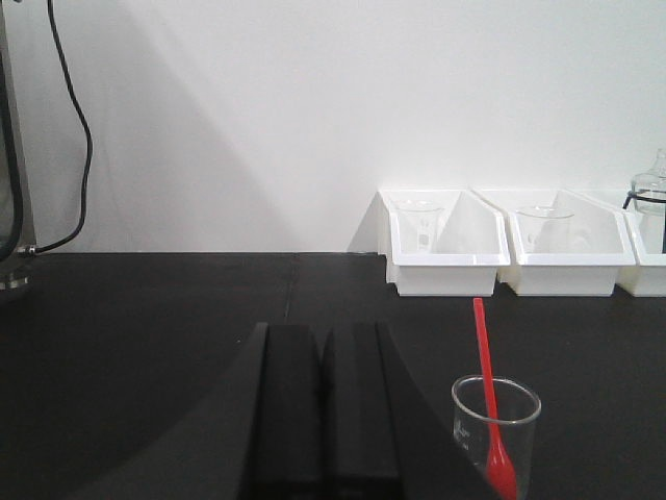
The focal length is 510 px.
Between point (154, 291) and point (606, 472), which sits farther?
point (154, 291)

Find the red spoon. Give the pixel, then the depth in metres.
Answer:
(484, 355), 0.386 metres

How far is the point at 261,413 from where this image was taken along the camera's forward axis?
0.276 feet

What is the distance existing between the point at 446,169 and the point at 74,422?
661 mm

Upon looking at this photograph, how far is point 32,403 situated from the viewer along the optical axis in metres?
0.46

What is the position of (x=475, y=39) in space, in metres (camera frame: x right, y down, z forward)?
(0.247, -0.301, 0.820)

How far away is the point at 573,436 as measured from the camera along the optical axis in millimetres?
417

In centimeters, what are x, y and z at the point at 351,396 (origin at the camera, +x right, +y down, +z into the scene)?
(0.5, 2.9, 8.8)

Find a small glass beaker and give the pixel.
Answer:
(468, 439)

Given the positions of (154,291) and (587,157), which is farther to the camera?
(587,157)

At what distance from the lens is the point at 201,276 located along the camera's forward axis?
783mm

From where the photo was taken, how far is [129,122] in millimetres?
852

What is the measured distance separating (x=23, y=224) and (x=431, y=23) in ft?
2.23

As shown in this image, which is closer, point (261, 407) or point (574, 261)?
point (261, 407)

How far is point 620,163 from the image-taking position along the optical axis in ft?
2.85

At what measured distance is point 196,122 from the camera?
0.85 metres

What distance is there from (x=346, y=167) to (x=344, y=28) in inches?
8.63

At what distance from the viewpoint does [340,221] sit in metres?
0.89
